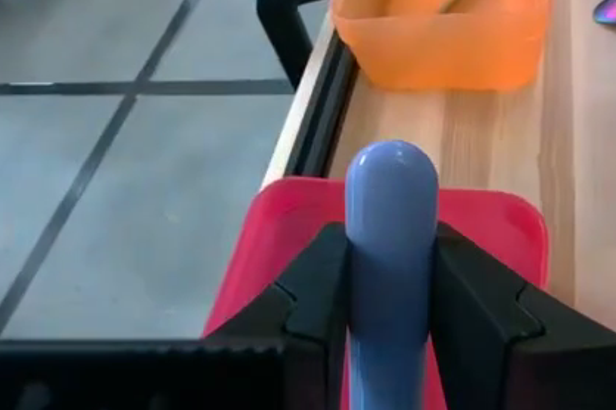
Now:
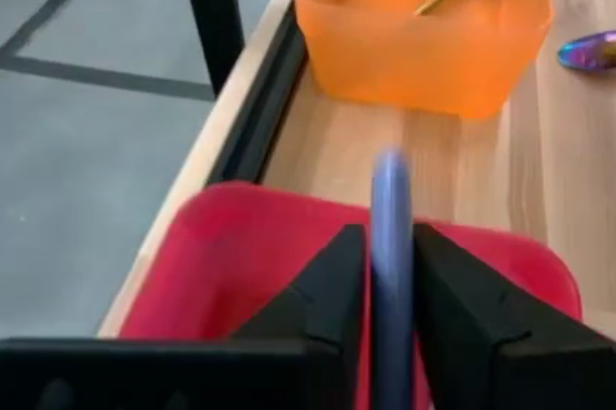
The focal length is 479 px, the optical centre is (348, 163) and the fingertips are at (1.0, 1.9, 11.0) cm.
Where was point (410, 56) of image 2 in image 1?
[438, 47]
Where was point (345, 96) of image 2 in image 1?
[393, 88]
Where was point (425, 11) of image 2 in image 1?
out of view
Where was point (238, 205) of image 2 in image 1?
[298, 196]
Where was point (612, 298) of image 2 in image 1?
out of view
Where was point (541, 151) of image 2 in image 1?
[573, 111]
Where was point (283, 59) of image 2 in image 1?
[338, 64]
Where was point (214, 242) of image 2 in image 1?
[283, 228]
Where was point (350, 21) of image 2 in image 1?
[382, 27]
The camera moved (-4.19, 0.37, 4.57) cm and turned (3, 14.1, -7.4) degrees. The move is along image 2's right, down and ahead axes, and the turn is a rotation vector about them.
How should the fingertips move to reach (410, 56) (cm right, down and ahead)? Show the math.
Same point in image 1: (438, 47)
Lens distortion: small
Corrected for the turn = (438, 47) rotated by (-3, -14.1, 7.4) degrees = (331, 80)
Shift in x = 331 − 410 = -79 px
Pixels from centre = 331 − 348 = -17 px
Depth = (focal length × move right − pixels from centre × move ahead) ÷ shift = (479 × (-4.19) − (-17) × 4.57) ÷ (-79) = (-2007.01 − (-77.69)) ÷ (-79) = -1929.32 ÷ (-79) = 24.4 cm
Right of the camera = (x − centre x) × depth ÷ focal length = (410 − 348) × 24.4 ÷ 479 = 3.2 cm
Down from the camera = (y − centre y) × depth ÷ focal length = (56 − 163) × 24.4 ÷ 479 = -5.5 cm
Offset = (right, down, depth) − fingertips = (3.2, -5.5, 24.4) − (1.0, 1.9, 11.0) = (2.2, -7.4, 13.4) cm
Would the fingertips close on that exact spot? no
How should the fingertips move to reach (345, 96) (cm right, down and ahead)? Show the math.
Same point in image 1: (393, 88)
Lens distortion: small
Corrected for the turn = (393, 88) rotated by (-3, -14.1, 7.4) degrees = (283, 112)
Shift in x = 283 − 345 = -62 px
Pixels from centre = 283 − 348 = -65 px
Depth = (focal length × move right − pixels from centre × move ahead) ÷ shift = (479 × (-4.19) − (-65) × 4.57) ÷ (-62) = (-2007.01 − (-297.05)) ÷ (-62) = -1709.96 ÷ (-62) = 27.6 cm
Right of the camera = (x − centre x) × depth ÷ focal length = (345 − 348) × 27.6 ÷ 479 = -0.2 cm
Down from the camera = (y − centre y) × depth ÷ focal length = (96 − 163) × 27.6 ÷ 479 = -3.9 cm
Offset = (right, down, depth) − fingertips = (-0.2, -3.9, 27.6) − (1.0, 1.9, 11.0) = (-1.2, -5.8, 16.6) cm
Would the fingertips close on that exact spot? no
